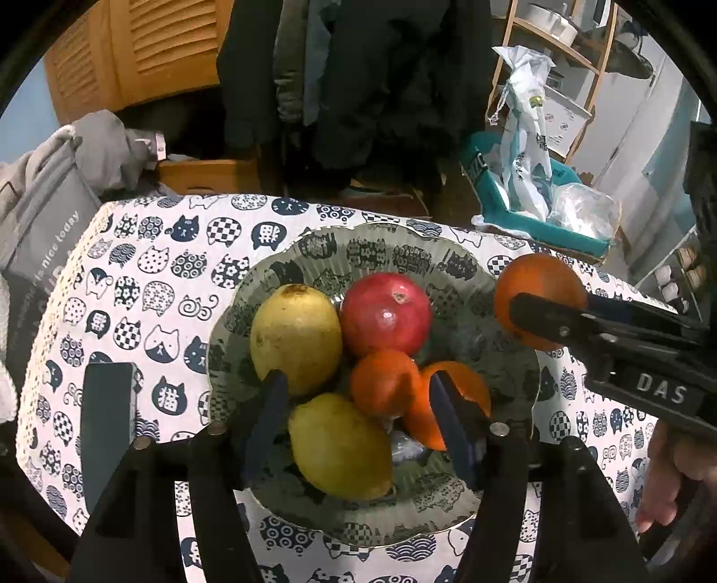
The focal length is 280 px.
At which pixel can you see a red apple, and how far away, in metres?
[385,314], 0.183 metres

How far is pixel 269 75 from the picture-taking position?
1.021 ft

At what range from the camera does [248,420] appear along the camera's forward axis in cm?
7.9

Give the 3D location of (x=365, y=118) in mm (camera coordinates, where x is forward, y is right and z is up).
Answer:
(353, 14, 282)

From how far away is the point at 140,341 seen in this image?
0.678 feet

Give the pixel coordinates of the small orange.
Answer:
[381,381]

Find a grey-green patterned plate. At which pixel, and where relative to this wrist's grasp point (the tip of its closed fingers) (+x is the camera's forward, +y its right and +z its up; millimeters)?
(358, 250), offset (136, 2, 85)

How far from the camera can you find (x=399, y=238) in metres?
0.271

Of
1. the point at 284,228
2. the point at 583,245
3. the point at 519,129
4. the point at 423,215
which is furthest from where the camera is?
the point at 423,215

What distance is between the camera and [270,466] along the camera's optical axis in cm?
17.2

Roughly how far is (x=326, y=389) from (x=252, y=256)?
5.95 inches

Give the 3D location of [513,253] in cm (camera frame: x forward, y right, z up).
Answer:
(27.6, 18.0, 5.7)

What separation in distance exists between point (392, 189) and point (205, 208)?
1.744 feet

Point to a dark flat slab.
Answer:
(107, 430)

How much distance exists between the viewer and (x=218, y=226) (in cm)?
26.1

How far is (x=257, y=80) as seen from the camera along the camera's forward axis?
316mm

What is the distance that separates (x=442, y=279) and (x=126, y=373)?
1.065 feet

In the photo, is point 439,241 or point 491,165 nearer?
point 439,241

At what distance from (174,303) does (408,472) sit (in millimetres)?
262

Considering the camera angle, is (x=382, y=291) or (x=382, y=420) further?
(x=382, y=291)

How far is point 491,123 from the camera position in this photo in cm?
33.2
